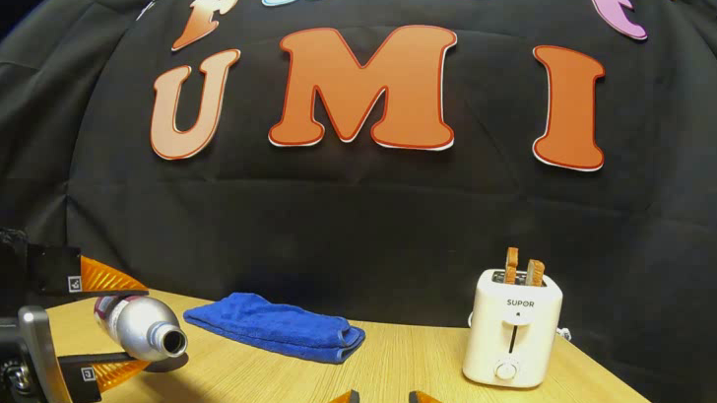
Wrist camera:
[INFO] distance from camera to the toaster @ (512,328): 31 cm.
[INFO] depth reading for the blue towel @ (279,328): 49 cm.
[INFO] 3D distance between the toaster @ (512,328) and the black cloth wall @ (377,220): 32 cm.
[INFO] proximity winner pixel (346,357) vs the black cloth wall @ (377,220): Pixel (346,357).
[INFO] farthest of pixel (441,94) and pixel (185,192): Pixel (185,192).
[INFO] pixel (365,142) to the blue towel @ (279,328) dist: 40 cm.
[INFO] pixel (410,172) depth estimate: 54 cm.
